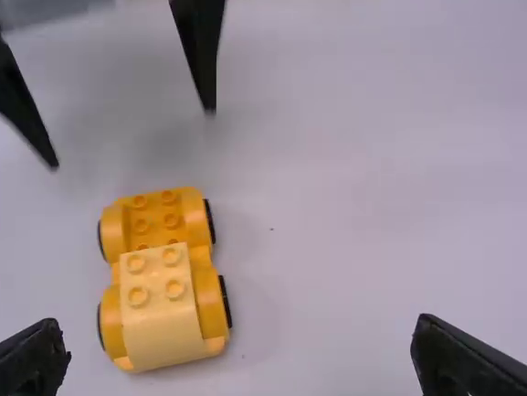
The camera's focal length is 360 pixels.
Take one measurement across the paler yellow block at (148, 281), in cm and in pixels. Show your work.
Real size ≈ 5.2 cm
Edges: (105, 290), (215, 268)
Apparent size = sqrt((215 - 105)^2 + (290 - 268)^2) = 112 px
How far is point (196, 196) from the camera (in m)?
0.196
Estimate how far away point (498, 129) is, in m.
0.259
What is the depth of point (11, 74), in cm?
16.6
